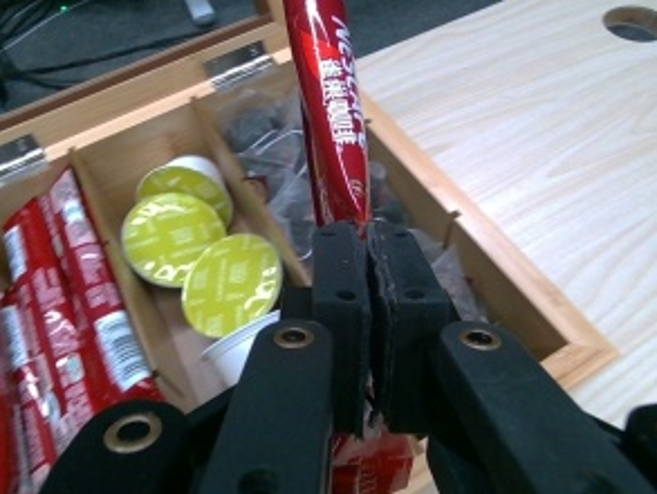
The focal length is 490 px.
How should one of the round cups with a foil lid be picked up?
Grip it gently by its sides, so the cup isn't crushed and the lid isn't pierced.
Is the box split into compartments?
Yes, dividers split it into compartments.
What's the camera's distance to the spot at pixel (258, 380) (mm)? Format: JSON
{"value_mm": 64}
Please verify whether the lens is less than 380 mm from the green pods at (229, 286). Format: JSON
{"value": true}
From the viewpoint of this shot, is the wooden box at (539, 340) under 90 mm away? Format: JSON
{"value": false}
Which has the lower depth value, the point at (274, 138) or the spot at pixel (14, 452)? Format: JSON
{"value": "spot at pixel (14, 452)"}
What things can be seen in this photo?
Wooden box, red stick packets, green-lidded cups, clear plastic packets, gripper, table
